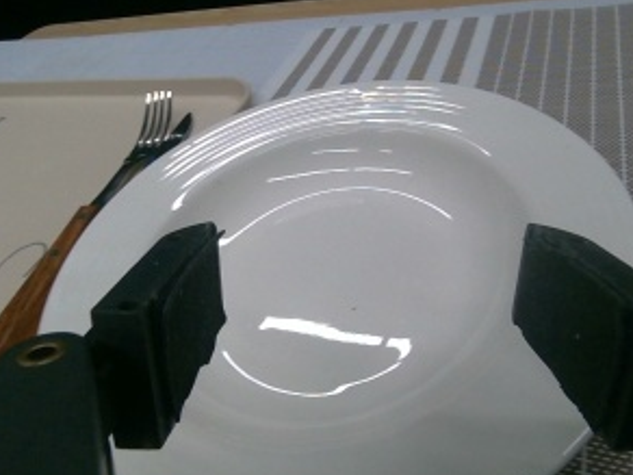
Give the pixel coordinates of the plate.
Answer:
(371,252)

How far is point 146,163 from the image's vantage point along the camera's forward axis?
0.296 metres

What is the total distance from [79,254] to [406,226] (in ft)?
0.450

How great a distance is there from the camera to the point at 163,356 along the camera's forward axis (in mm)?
73

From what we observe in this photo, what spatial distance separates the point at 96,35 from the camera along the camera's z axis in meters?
0.534

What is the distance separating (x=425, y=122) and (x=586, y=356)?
0.152 m

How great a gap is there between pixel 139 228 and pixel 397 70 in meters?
0.197

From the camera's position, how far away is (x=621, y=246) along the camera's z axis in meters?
0.137

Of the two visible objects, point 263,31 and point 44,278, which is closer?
point 44,278

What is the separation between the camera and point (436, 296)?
0.566ft

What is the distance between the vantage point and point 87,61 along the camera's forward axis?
47.2 centimetres

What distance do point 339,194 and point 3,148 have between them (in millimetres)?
295

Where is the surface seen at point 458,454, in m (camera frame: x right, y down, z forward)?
(0.035, 0.053, 0.114)

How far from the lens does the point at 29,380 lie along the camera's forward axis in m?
0.062

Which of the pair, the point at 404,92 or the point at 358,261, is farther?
the point at 404,92

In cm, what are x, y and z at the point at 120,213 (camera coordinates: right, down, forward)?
(-8.8, -1.1, 21.4)

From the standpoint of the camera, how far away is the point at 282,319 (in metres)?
0.184

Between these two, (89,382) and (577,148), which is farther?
(577,148)
